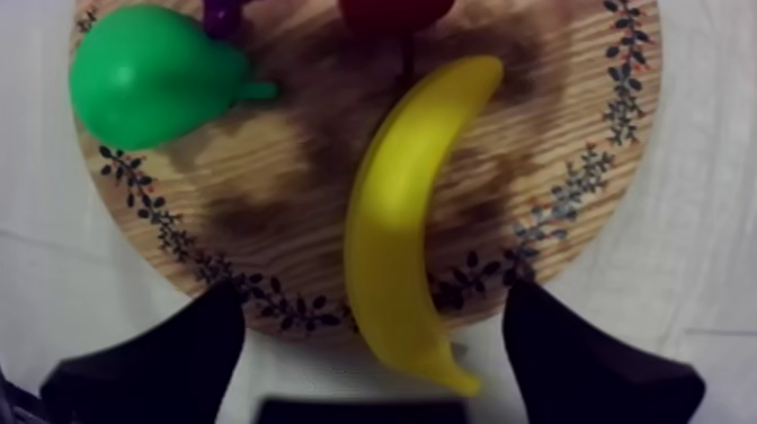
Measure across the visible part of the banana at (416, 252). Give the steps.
Actual span ≈ 12.3 cm
Edge pixels: (408, 374), (429, 76)
Span in pixels = √((429 - 408)² + (374 - 76)²) = 299 px
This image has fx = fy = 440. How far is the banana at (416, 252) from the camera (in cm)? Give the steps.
Distance from the camera = focal length · actual span / span in pixels = 440 · 12.3 / 299 = 18.1 cm
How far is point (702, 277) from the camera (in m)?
0.206
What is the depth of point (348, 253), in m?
0.168
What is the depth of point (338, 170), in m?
0.197
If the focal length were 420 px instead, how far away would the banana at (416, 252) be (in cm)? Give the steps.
Distance from the camera = focal length · actual span / span in pixels = 420 · 12.3 / 299 = 17.3 cm
